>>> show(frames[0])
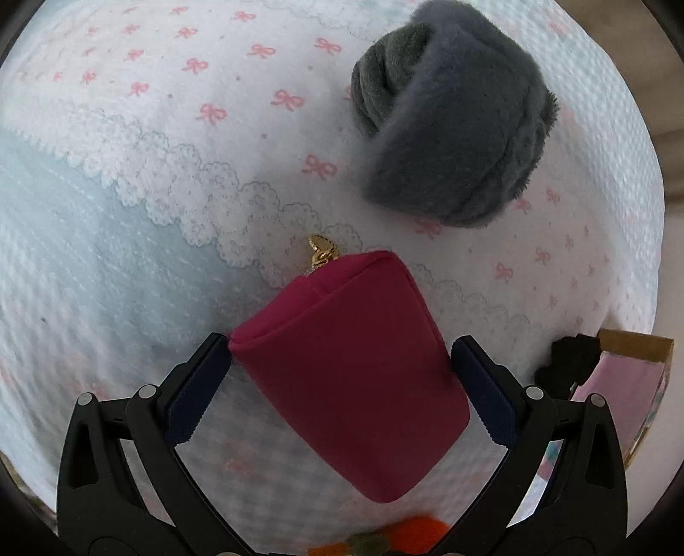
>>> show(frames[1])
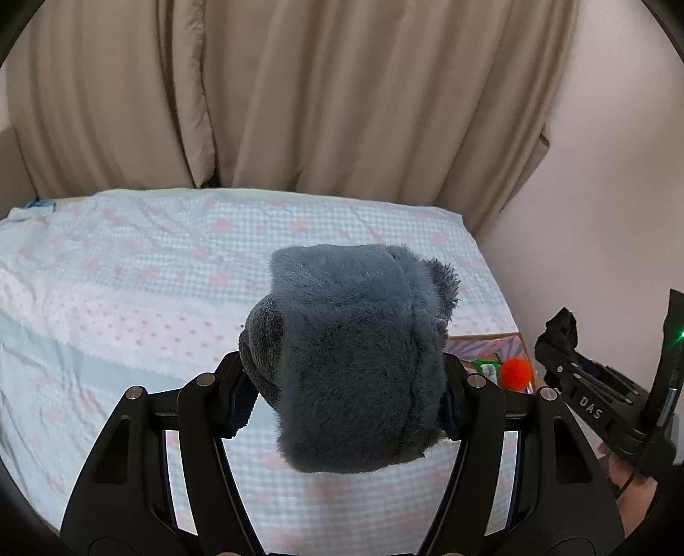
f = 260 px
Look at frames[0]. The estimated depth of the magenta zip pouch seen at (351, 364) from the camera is 0.09 metres.
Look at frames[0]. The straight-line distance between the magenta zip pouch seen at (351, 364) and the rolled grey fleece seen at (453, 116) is 0.09 metres.
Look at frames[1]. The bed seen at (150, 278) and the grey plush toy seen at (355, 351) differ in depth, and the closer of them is the grey plush toy.
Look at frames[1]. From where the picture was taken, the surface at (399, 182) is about 0.79 metres away.
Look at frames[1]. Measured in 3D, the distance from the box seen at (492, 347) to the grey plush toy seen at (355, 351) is 0.53 metres.
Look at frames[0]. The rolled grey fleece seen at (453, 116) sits 0.07 metres from the camera.
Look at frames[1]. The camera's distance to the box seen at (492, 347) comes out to 0.47 metres.
